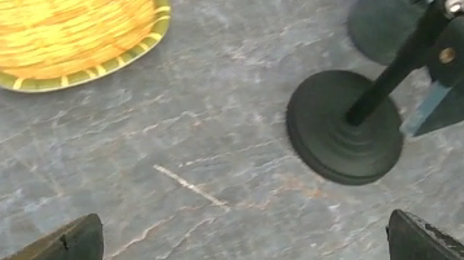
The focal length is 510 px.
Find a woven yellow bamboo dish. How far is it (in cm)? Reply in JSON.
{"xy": [49, 0], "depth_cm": 43.1}
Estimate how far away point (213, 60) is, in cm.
45.9
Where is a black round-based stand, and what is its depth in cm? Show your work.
Position in the image: (354, 151)
Endpoints: (301, 84), (388, 171)
Span in pixels = √((388 - 301)² + (171 - 84)²) = 123 px
Actual span ≈ 10.9 cm
Distance = focal length · actual span / span in pixels = 510 · 10.9 / 123 = 45.2 cm
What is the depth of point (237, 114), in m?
0.444
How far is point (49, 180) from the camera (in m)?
0.381
